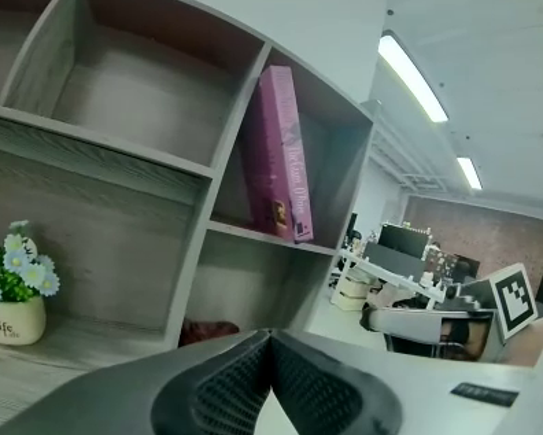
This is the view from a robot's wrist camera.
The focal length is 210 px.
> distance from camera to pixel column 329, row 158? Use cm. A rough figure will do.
47
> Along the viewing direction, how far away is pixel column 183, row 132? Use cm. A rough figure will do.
34
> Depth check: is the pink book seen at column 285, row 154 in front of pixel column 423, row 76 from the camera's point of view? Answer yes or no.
yes
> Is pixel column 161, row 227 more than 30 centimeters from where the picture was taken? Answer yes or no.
yes
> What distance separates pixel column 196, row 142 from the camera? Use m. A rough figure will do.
0.36
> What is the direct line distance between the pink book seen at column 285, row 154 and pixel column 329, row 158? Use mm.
247
